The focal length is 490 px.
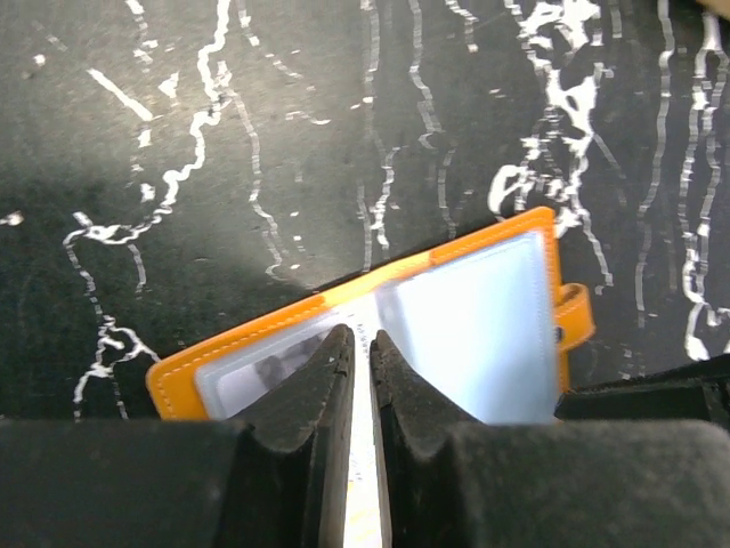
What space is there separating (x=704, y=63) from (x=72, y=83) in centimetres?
27.6

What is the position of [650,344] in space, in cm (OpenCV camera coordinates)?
(15.3, 3.8, 26.1)

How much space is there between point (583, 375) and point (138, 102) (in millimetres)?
220

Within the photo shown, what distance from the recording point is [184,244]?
14.2 cm

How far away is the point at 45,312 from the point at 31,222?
24 millimetres

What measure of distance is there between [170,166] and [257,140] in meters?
0.026

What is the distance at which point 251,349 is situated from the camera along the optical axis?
0.151 m

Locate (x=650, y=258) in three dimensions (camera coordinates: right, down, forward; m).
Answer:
(0.146, -0.008, 0.249)

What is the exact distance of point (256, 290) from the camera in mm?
154

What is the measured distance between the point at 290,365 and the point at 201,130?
0.245ft

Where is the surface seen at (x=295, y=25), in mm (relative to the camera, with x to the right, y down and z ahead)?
(-20, -74, 147)

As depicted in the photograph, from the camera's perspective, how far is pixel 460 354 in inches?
7.17

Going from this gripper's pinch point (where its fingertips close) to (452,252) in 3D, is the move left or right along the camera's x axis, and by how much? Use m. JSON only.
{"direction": "right", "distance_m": 0.033}

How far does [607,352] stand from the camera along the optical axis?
0.244m

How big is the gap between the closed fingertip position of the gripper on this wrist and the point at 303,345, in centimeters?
2.0

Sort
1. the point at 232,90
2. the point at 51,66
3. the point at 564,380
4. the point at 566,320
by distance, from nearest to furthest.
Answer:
1. the point at 51,66
2. the point at 232,90
3. the point at 566,320
4. the point at 564,380

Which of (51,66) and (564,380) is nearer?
(51,66)

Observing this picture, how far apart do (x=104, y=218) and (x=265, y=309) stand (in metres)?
0.053

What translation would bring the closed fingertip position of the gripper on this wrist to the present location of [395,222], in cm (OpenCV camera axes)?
(1.2, -3.7, 2.5)

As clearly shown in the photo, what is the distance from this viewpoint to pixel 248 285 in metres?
0.153

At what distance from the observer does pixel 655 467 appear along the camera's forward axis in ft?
0.102

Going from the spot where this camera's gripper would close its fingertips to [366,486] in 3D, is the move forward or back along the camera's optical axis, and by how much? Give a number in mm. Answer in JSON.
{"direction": "forward", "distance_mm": 23}

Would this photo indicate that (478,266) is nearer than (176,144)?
No

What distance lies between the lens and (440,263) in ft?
0.583

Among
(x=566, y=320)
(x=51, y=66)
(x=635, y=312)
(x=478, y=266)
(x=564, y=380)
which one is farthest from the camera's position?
(x=635, y=312)

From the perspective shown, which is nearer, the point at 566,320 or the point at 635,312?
the point at 566,320

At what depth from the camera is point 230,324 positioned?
0.152 meters
